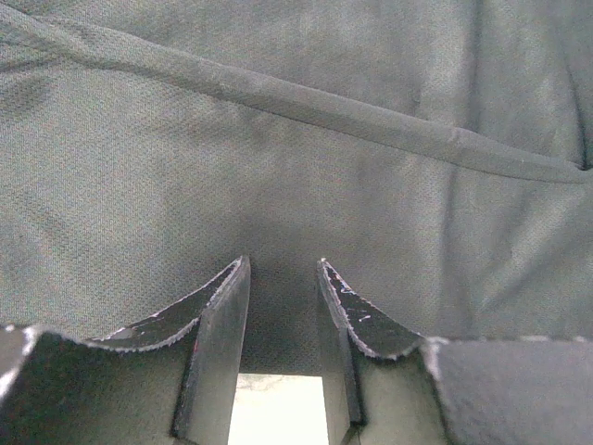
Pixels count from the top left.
Query: I want to know how far the black cloth at column 296, row 139 is from the camera. Give it in inches. Round it. Return JSON.
Result: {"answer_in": 6}
Query: Which would the camera see as farther away: point column 295, row 246 or point column 42, row 205? Return JSON.
Result: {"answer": "point column 295, row 246"}
Query: From the camera, how far is point column 31, row 306, in inches? Round it. Return JSON.
Result: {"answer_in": 5}
Query: Give me the depth of point column 239, row 111. Give it in inches. Round it. Return JSON.
Result: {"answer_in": 6}
